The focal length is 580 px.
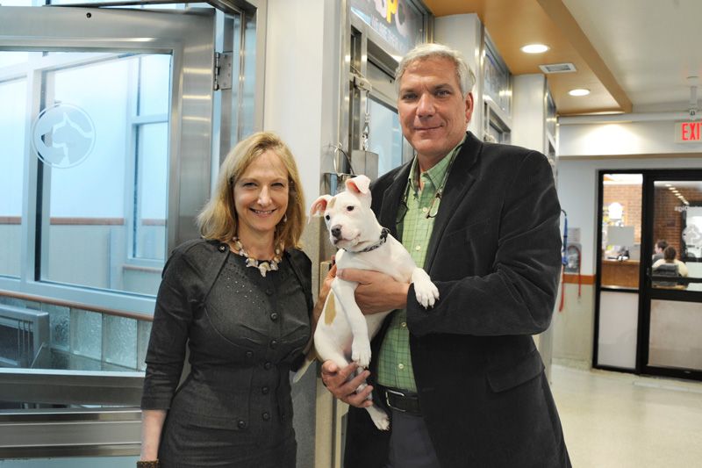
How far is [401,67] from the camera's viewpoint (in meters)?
1.52

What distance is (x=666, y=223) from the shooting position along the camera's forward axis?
700cm

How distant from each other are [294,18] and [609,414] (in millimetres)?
4861

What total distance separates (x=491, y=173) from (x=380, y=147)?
5.33ft

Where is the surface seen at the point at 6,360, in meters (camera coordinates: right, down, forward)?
(-1.19, 0.44, 2.00)

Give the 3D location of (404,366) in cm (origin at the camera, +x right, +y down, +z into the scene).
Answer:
(14, 33, 145)

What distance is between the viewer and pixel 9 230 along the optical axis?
2.02 meters

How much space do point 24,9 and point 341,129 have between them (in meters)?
1.14

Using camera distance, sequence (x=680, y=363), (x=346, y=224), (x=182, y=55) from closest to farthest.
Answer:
1. (x=346, y=224)
2. (x=182, y=55)
3. (x=680, y=363)

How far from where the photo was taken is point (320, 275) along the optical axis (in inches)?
82.3

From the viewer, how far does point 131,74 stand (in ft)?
6.93

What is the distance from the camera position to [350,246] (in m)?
1.37

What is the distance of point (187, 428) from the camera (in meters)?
1.47

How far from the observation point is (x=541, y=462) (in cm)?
137

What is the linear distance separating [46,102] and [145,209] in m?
0.50

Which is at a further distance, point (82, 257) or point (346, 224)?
point (82, 257)

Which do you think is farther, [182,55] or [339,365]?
[182,55]

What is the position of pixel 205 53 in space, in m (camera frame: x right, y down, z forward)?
(-0.52, -0.65, 2.07)

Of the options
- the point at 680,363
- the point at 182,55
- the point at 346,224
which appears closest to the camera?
the point at 346,224

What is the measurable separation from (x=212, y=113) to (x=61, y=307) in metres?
0.90

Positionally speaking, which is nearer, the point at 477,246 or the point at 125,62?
the point at 477,246

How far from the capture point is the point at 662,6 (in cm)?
354

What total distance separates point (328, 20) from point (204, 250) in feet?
3.37
